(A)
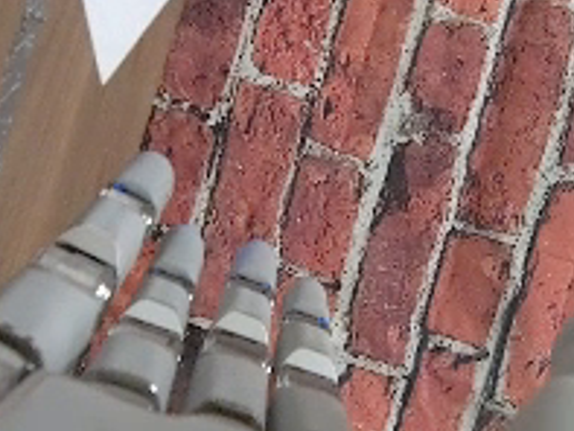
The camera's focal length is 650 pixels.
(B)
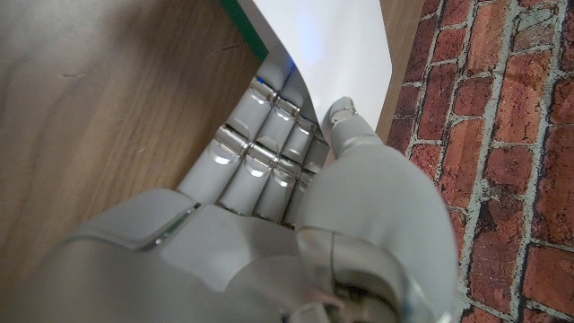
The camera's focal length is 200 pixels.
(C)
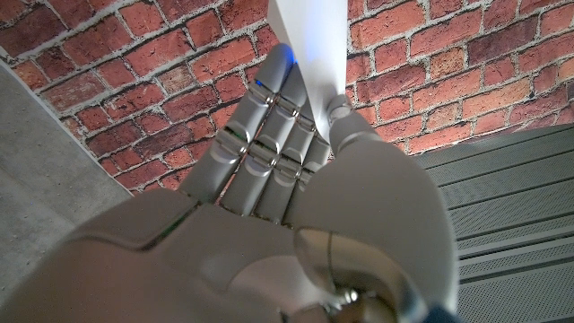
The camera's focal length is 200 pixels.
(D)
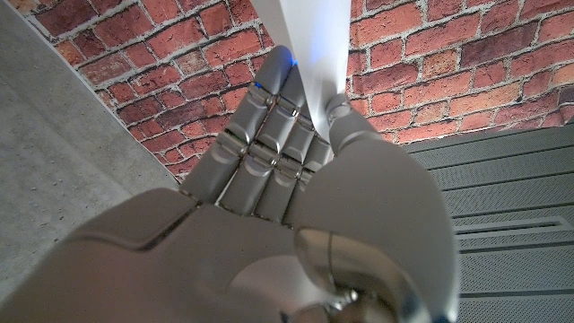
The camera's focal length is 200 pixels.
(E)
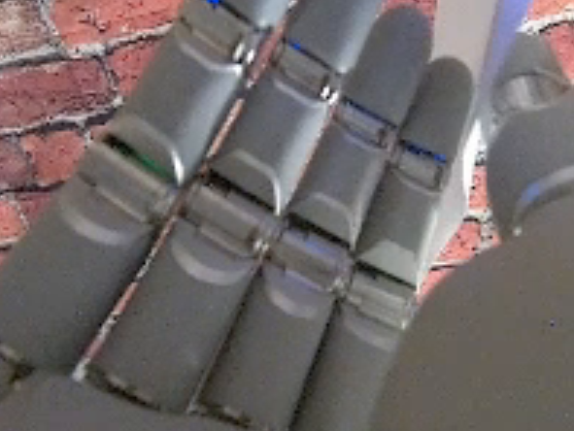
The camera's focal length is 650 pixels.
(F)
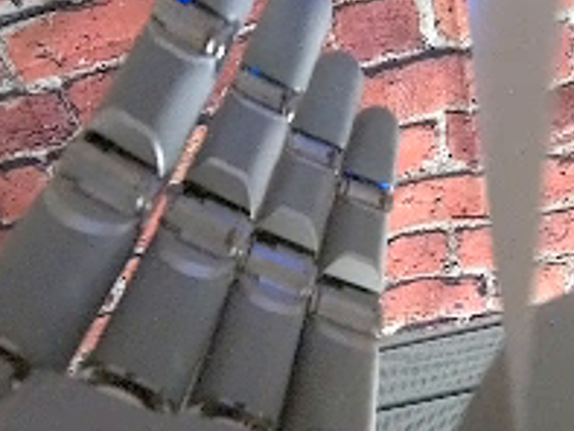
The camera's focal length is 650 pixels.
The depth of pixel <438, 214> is 76 cm.
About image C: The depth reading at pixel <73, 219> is 59 cm.
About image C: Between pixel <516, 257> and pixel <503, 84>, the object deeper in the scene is pixel <516, 257>.
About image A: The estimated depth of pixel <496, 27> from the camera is 56 cm.
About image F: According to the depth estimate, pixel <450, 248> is 78 cm from the camera.
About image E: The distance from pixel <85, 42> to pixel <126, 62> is 4 cm.
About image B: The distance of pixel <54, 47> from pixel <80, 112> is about 3 cm.
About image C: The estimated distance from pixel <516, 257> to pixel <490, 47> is 106 cm.
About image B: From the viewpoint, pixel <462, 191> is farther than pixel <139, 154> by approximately 26 cm.
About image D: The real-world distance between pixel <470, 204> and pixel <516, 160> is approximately 47 cm.
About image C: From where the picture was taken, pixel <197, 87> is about 58 cm away.
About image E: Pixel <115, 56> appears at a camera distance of 70 cm.
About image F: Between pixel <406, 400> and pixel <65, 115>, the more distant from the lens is pixel <406, 400>.
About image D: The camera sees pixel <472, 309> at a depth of 96 cm.
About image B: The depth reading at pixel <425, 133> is 48 cm.
